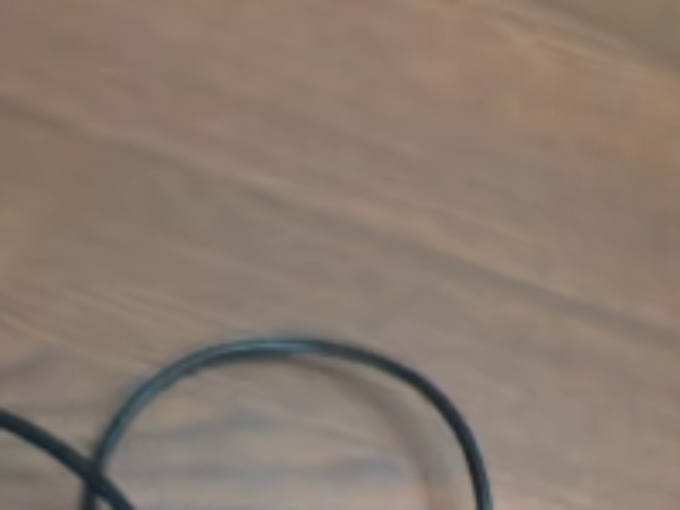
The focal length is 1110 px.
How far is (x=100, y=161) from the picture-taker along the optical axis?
39.2cm

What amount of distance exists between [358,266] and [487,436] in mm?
77

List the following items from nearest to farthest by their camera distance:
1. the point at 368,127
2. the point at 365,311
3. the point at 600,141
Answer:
1. the point at 365,311
2. the point at 368,127
3. the point at 600,141

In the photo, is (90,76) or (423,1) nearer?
(90,76)

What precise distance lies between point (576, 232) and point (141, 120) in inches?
6.85

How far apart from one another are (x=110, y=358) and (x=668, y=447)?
0.658ft

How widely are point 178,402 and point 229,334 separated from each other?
0.103 ft

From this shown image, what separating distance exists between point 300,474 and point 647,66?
0.283m

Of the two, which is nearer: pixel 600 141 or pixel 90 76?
pixel 90 76

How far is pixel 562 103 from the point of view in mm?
486

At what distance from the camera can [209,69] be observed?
43.2cm

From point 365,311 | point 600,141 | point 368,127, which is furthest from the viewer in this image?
point 600,141

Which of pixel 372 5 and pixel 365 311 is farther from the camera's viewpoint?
pixel 372 5

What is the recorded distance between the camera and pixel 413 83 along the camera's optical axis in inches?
18.22

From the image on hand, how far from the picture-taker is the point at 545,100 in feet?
1.584

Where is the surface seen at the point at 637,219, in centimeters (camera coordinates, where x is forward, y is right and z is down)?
(45.9, 12.6, -1.5)

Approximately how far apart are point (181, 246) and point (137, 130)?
50 mm

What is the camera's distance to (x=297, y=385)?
1.196ft

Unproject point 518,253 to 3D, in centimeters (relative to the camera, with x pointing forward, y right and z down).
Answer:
(42.7, 7.0, 0.0)

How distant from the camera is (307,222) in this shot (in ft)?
1.326

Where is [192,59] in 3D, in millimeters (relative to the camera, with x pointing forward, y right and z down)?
(433, -55, -73)

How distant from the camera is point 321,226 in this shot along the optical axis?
15.97 inches

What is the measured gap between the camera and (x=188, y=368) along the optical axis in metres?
0.354
